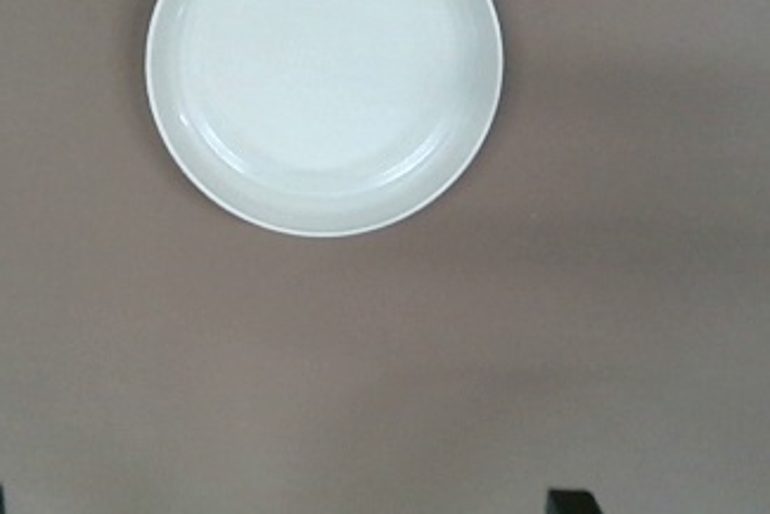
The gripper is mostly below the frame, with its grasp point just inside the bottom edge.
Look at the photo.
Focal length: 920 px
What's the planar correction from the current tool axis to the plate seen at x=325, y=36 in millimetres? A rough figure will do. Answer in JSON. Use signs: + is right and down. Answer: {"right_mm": 4, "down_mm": -97}
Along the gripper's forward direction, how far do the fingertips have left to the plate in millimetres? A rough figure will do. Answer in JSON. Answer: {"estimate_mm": 373}
